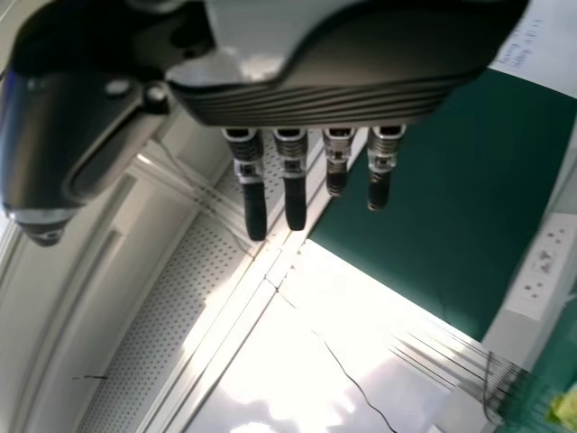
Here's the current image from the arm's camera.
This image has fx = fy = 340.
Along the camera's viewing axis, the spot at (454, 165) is 733mm out.
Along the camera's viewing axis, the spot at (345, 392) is 668mm out.
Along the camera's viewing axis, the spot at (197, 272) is 941mm out.
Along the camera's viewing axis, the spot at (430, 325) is 652mm out.
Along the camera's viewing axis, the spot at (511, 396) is 481mm out.
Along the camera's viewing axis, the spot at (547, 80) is 697mm out.
